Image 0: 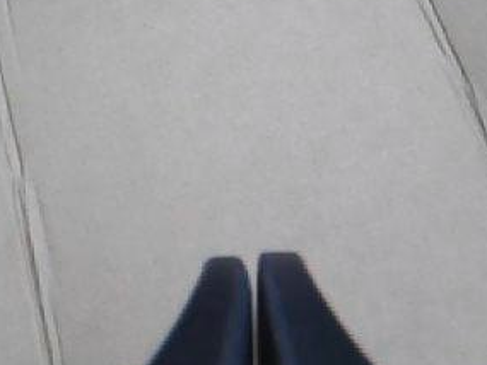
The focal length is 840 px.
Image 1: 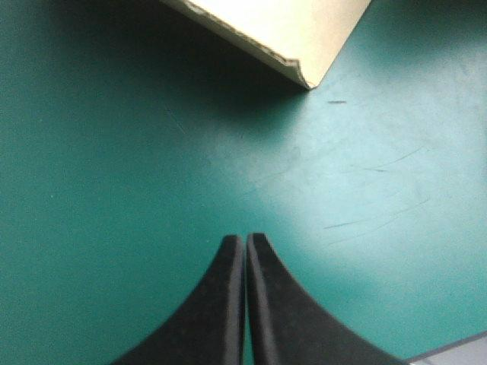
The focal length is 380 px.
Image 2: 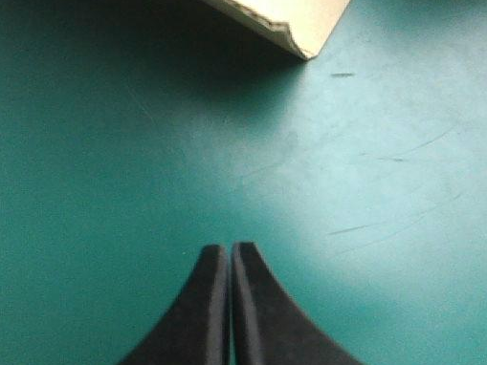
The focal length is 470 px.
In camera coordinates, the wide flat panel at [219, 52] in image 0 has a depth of 332 mm.
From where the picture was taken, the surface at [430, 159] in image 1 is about 183 mm away.
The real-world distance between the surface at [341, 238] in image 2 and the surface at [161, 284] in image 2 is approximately 73 mm.
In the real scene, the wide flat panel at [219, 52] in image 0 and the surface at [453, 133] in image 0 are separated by 96 mm, point to point.
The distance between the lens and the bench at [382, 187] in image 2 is 187 mm.
